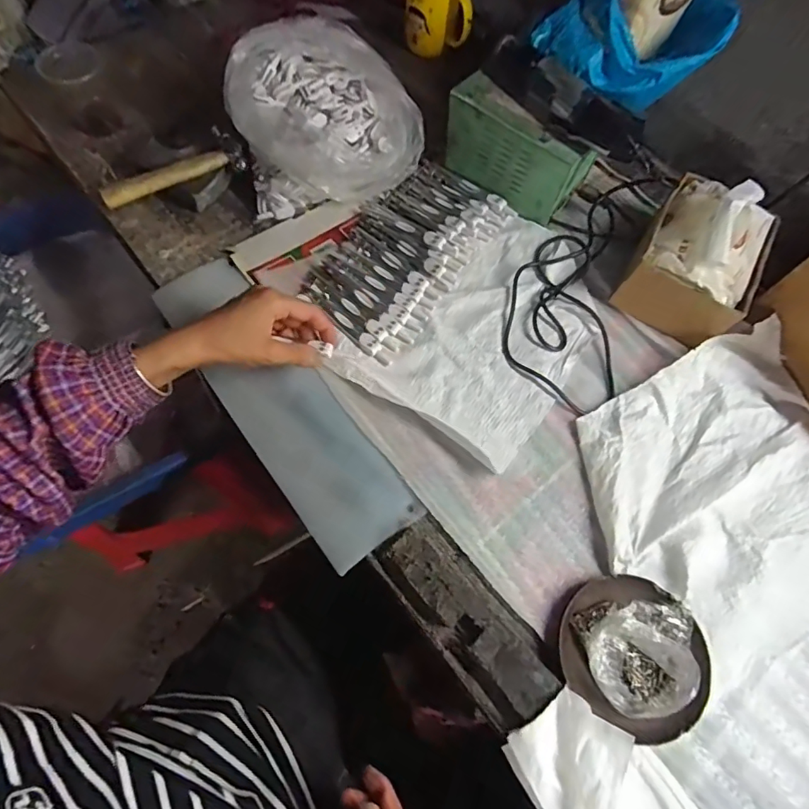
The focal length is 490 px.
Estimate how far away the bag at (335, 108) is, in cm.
54.5
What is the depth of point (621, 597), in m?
0.364
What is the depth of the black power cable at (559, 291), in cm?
53.3
